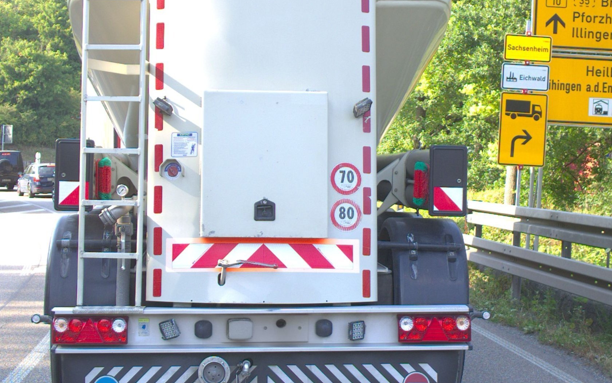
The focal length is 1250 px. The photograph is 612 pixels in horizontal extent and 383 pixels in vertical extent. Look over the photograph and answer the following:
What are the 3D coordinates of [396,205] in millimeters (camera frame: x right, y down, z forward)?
(618, 93, 8521)

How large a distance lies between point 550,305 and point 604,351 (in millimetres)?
2774

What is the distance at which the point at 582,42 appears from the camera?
57.7ft

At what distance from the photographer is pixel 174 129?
7367 mm

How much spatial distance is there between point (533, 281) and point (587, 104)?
5449 millimetres

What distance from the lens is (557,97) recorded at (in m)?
15.3

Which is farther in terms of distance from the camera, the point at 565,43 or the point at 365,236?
the point at 565,43

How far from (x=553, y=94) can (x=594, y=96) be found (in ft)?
8.14

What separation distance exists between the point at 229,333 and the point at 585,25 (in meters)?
11.8

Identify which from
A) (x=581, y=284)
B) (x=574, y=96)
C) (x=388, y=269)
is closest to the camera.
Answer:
(x=388, y=269)

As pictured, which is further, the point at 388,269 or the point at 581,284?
the point at 581,284

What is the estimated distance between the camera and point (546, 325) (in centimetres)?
1179

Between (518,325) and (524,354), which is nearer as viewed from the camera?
(524,354)

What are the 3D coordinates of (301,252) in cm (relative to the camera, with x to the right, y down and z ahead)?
(-2, 35, 715)

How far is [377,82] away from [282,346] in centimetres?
164

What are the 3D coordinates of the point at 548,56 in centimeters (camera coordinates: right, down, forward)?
(296, -164, 1529)

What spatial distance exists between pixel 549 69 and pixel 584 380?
21.6ft

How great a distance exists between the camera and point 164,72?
735 cm

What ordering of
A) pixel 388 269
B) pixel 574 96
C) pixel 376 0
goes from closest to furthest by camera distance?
pixel 376 0 → pixel 388 269 → pixel 574 96

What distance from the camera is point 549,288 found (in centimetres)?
1346

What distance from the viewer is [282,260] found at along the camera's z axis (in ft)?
23.4

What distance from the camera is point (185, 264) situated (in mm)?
7115

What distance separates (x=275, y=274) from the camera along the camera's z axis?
7.12 m
